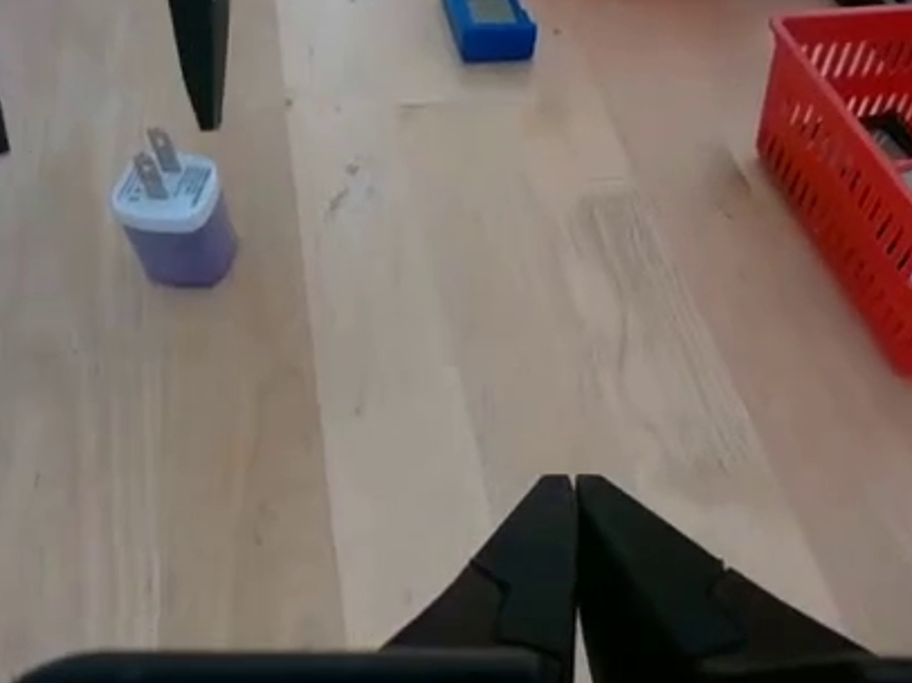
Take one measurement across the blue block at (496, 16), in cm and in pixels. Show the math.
Real span ≈ 3.8 cm
Edge pixels: (448, 16), (529, 16)
Span in pixels = 529 - 448 = 81 px
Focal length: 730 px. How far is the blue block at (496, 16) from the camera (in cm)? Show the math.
Depth = focal length * real span / span in pixels = 730 * 3.8 / 81 = 34.2 cm
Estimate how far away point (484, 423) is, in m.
0.24
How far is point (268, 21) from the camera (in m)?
0.35
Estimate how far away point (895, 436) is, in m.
0.25
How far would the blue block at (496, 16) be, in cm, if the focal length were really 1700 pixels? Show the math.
Depth = focal length * real span / span in pixels = 1700 * 3.8 / 81 = 79.8 cm
